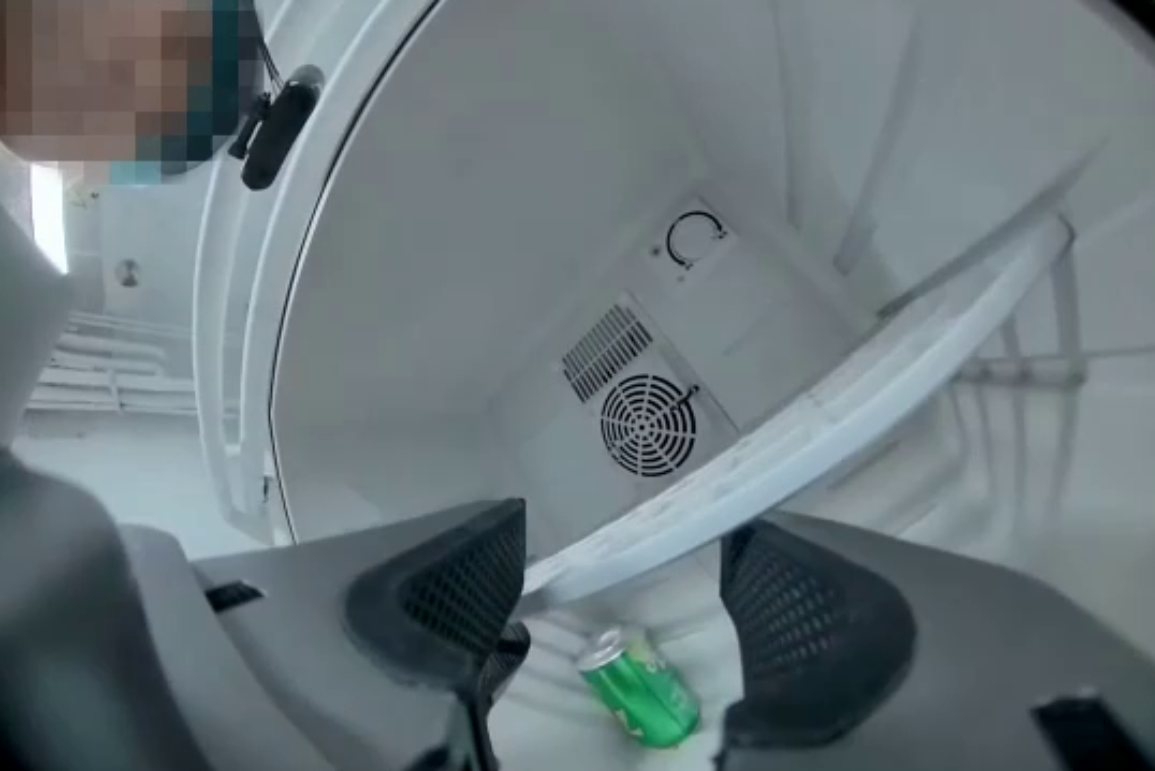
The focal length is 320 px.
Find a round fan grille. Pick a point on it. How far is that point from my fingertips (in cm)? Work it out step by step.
Where the fingertips would meet: at (599, 500), depth ≈ 10.7 cm
Round fan grille: at (649, 426), depth ≈ 24.7 cm
Forward = object depth - fingertip depth = 24.7 - 10.7 = 14.0 cm
Right of the fingertips ≈ 3.0 cm
Down from the fingertips ≈ 0.8 cm
Total distance = √(forward² + right² + down²) = √(14.0² + 3.0² + 0.8²) = 14.3 cm
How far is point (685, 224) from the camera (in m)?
0.24
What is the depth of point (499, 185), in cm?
16.7
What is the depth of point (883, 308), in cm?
14.9
